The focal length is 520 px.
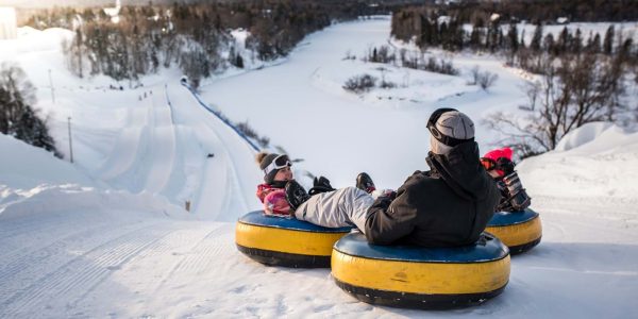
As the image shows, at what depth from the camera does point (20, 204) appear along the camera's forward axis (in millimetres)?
7219

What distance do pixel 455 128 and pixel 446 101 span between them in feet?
195

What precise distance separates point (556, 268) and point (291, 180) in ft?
9.41

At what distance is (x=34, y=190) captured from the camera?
26.9ft

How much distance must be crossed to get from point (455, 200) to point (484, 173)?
30 cm

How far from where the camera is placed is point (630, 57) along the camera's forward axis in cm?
5469

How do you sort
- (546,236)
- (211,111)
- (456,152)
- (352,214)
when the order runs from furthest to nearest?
(211,111) > (546,236) > (352,214) > (456,152)

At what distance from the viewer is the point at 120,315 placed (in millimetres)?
4078

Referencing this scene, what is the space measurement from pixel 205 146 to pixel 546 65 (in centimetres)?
2726

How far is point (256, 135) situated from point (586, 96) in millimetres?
26469

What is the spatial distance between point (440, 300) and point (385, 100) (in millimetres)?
60057

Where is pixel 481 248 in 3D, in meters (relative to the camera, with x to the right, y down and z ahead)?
(1.29, 0.71, 4.11)

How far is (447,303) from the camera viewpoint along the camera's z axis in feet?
12.9

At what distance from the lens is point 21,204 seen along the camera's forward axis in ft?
23.7

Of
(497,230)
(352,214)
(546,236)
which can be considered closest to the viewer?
(352,214)

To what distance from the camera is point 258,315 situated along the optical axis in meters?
4.00

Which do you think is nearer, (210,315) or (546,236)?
(210,315)

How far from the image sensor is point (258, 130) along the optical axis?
163 feet

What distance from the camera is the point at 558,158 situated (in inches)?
615

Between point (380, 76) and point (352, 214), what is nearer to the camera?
point (352, 214)

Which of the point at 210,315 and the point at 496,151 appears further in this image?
the point at 496,151

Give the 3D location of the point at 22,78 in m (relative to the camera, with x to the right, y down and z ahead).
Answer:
(-30.30, -8.32, 52.91)

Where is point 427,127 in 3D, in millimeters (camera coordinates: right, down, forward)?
(846, -252, 4012)
